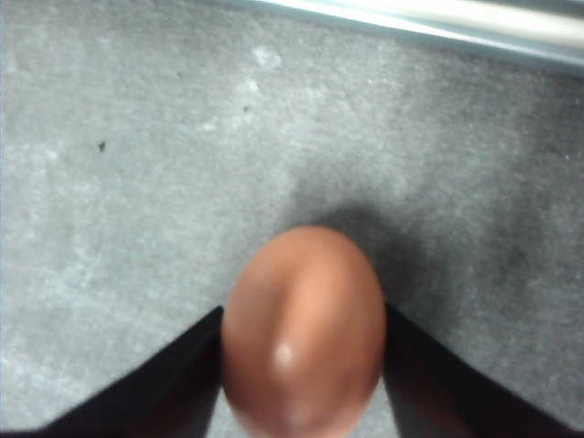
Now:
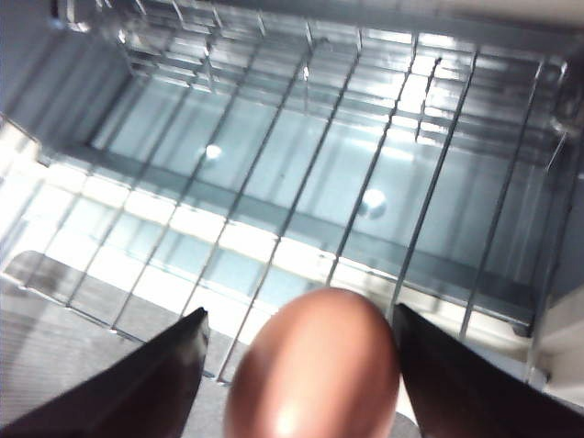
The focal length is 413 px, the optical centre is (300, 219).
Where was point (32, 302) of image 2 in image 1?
out of view
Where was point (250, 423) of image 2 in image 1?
moved
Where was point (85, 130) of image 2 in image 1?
out of view
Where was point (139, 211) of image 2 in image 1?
out of view
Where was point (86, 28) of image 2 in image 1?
out of view
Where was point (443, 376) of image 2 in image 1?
on the gripper
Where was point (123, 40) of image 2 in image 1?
out of view
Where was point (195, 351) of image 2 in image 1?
on the gripper
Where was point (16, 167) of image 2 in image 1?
out of view
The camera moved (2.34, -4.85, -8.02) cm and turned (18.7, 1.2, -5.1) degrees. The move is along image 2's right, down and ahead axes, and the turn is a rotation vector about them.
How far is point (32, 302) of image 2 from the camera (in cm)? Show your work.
Same point in image 1: out of view, so can't triangulate
Depth ~ 25.3 cm
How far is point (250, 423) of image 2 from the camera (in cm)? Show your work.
Same point in image 1: it moved, so can't triangulate
Depth ~ 9.2 cm
